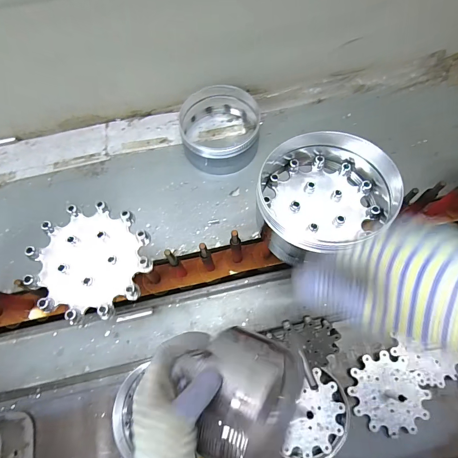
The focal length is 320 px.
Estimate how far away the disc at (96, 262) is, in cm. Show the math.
Edge pixels: (27, 257), (148, 258)
Real size ≈ 14.9 cm
Size in pixels = sqrt((148 - 27)^2 + (258 - 257)^2) = 121 px
Distance from the camera = focal length * real size / size in pixels = 320 * 14.9 / 121 = 39.4 cm
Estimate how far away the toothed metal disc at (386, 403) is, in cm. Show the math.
Edge pixels: (388, 351), (388, 435)
Real size ≈ 16.5 cm
Size in pixels = 435 - 351 = 84 px
Distance from the camera = focal length * real size / size in pixels = 320 * 16.5 / 84 = 62.9 cm
